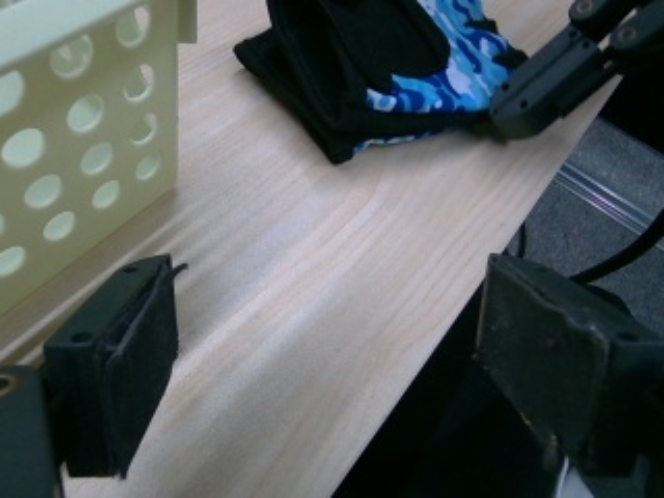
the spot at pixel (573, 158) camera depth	1388 millimeters
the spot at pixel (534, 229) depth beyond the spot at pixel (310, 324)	1063 millimeters
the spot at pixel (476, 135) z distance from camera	207 millimeters
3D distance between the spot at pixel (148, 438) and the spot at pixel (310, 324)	56 millimeters
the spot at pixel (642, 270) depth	1223 millimeters
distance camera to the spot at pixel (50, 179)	99 millimeters
